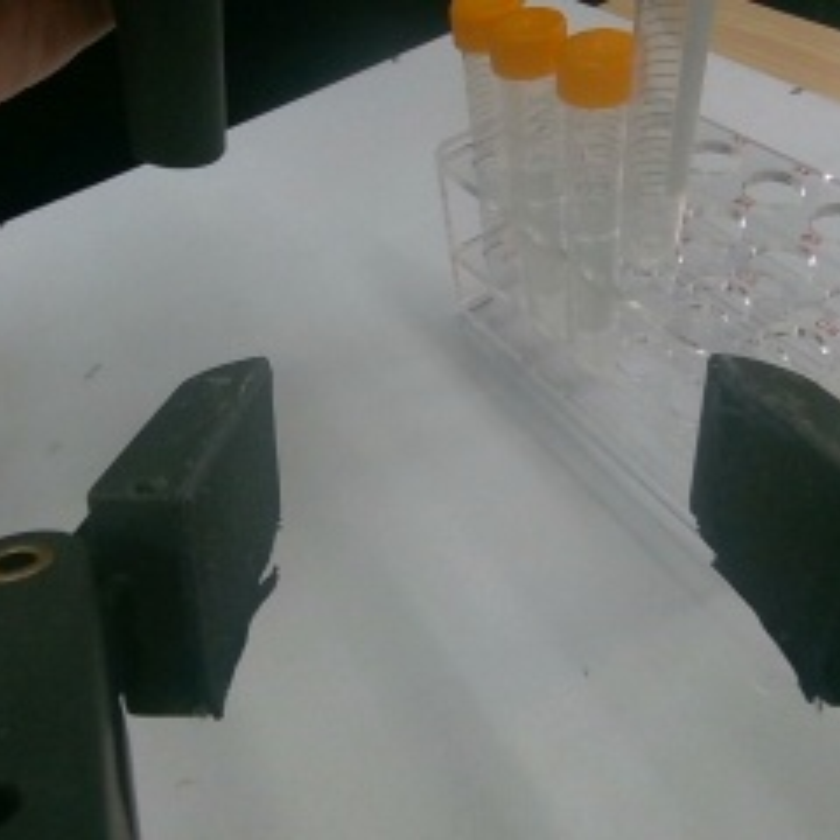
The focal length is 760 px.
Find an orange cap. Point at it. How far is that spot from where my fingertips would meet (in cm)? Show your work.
Where the fingertips would meet: pixel (493, 464), depth: about 11.2 cm
Orange cap: pixel (533, 43), depth: about 19.6 cm
Ahead = object depth - fingertip depth = 19.6 - 11.2 = 8.4 cm
Right of the fingertips: about 1.7 cm
Down from the fingertips: about -10.4 cm
Straight-line distance = sqrt(ahead^2 + right^2 + down^2) = sqrt(8.4^2 + 1.7^2 + (-10.4)^2) = 13.5 cm
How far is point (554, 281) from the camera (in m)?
0.240
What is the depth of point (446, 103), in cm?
42.7
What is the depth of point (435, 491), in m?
0.256
